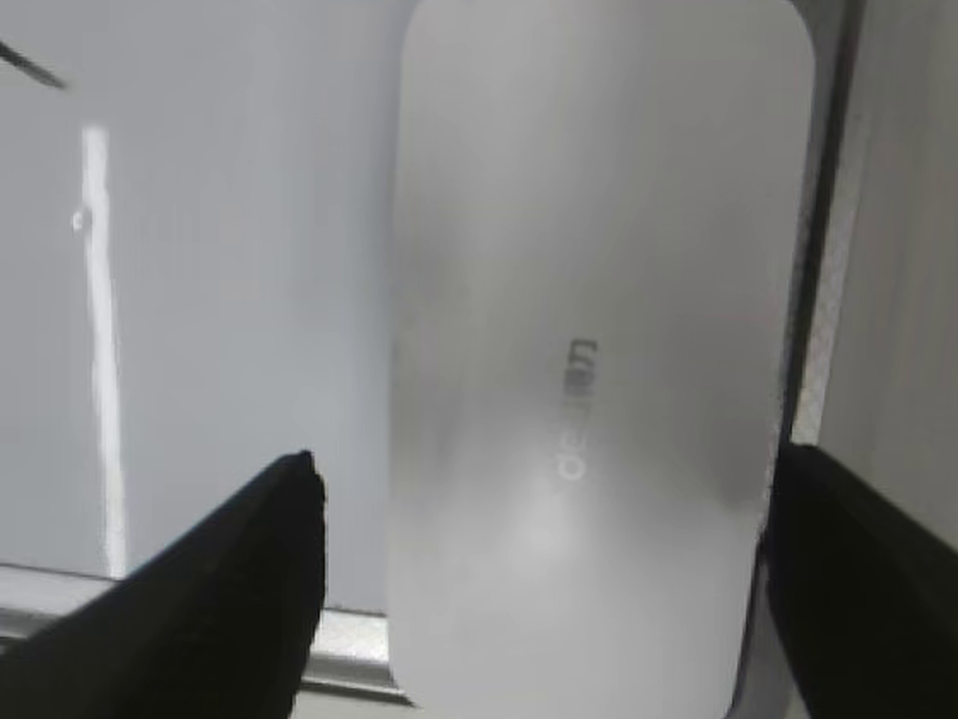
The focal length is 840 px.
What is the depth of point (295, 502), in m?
0.106
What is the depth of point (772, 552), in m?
0.119
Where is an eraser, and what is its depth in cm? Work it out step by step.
Location: (601, 343)
Opposite edges: (392, 338), (781, 366)
Span in the image = √((781 - 392)² + (366 - 338)²) = 390 px
Real span ≈ 6.3 cm
Distance = focal length · real span / span in the image = 840 · 6.3 / 390 = 13.6 cm
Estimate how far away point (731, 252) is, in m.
0.130
